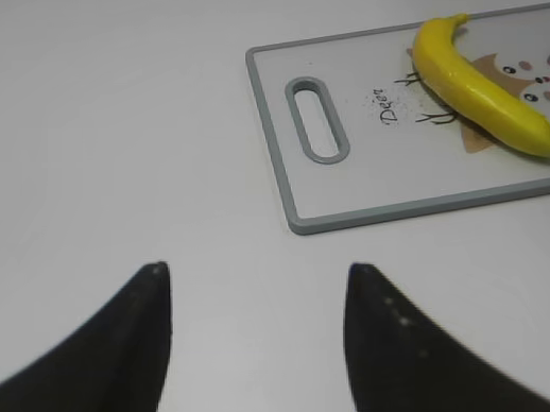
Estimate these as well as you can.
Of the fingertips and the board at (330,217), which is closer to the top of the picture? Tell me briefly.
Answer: The board at (330,217) is closer to the top edge than the fingertips.
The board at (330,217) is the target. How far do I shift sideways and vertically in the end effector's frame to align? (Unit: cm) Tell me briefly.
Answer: Move 5.9cm to the right and 10.5cm down.
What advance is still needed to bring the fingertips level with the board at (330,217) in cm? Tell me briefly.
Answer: Something like 25.7cm.
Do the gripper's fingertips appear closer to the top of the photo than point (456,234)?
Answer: No.
